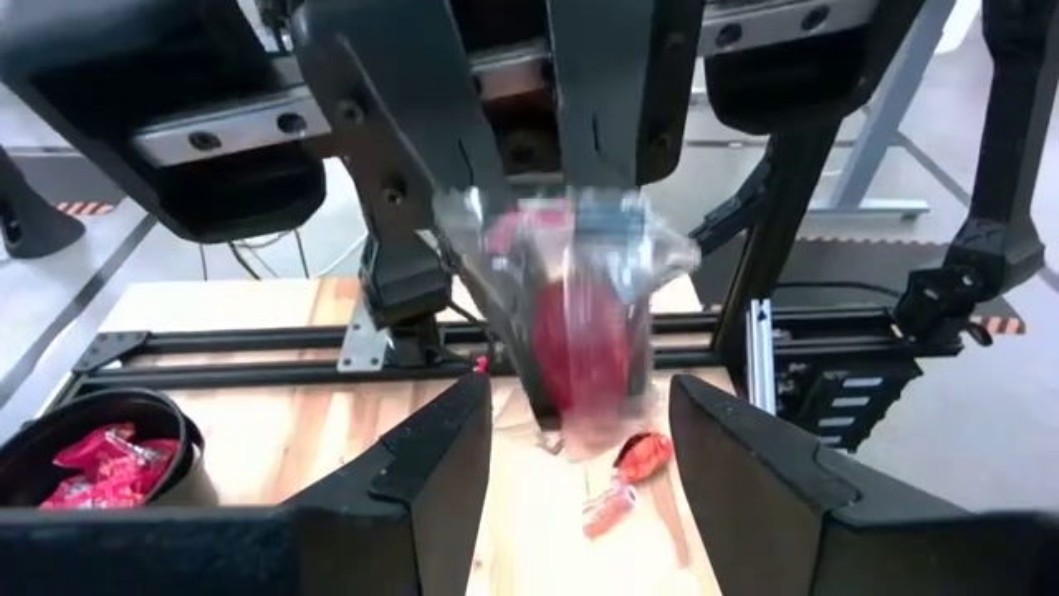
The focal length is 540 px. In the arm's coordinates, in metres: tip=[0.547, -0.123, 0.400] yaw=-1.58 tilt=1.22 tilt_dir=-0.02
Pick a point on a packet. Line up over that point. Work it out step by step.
Packet: pixel (579, 323)
Spot straight below the gripper: (583, 396)
Offset right in the image ≈ -0.004 m
Offset up in the image ≈ -0.017 m (as if seen from straight overhead; perspective puts the point's pixel above the landing spot)
Image right, in the arm's axes = (cos(yaw), sin(yaw)) = (cos(-1.58), sin(-1.58)) = (-0.009, -1.000)
Image up, in the arm's axes = (-sin(yaw), cos(yaw)) = (1.000, -0.009)
Move = offset right * image right + offset up * image up = -0.004 * (-0.009, -1.000) + (-0.017) * (1.000, -0.009) = (-0.017, 0.004) m
Goal = tip + move = (0.547, -0.123) + (-0.017, 0.004) = (0.530, -0.119) m
Distance to move = sqrt((-0.017)^2 + 0.004^2) = 0.017 m
Lined up before the move (within 0.02 m)? 0.017 < 0.02, so yes
